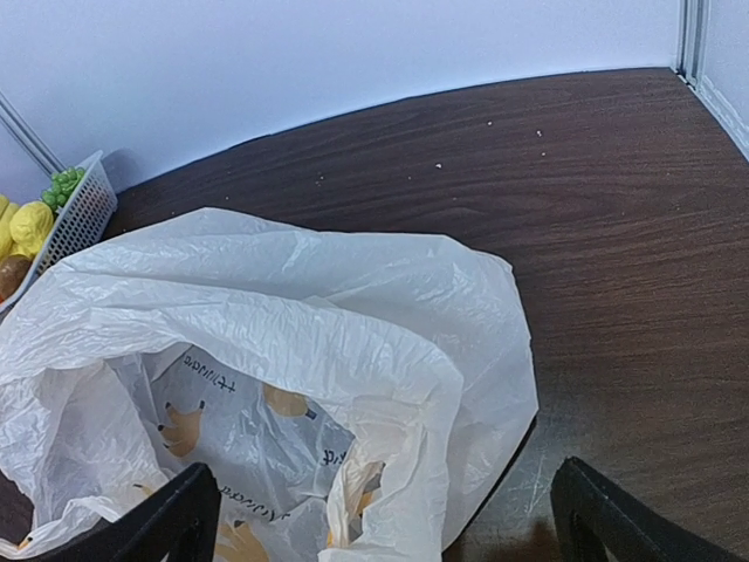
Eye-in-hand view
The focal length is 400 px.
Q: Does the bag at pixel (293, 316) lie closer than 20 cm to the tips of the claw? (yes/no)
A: Yes.
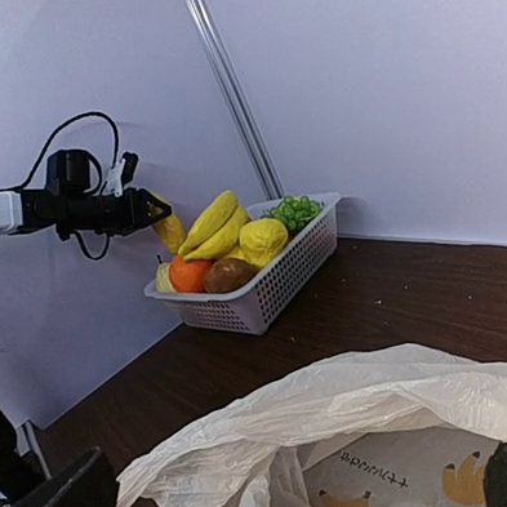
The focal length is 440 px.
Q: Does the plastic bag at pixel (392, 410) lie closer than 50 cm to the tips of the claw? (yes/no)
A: Yes.
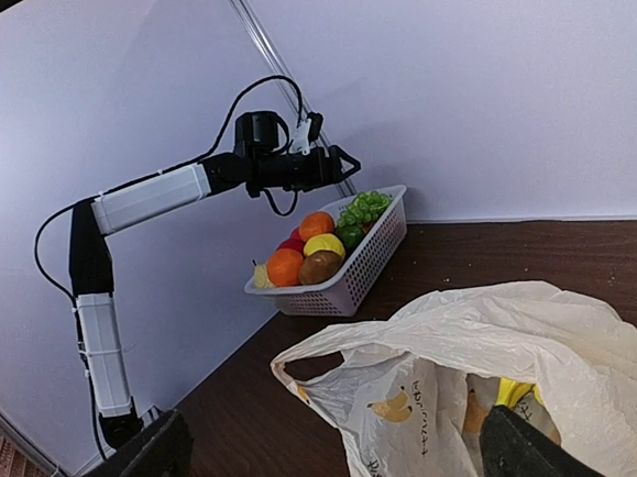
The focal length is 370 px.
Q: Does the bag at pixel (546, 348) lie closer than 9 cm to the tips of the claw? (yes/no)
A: No.
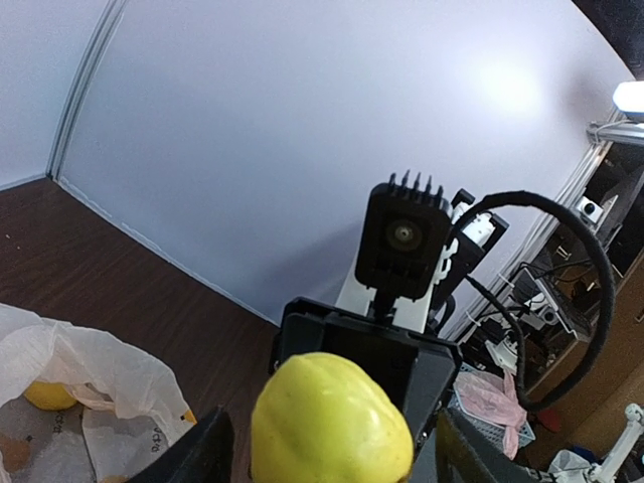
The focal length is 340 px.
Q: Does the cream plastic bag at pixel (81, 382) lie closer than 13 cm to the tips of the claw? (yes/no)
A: No.
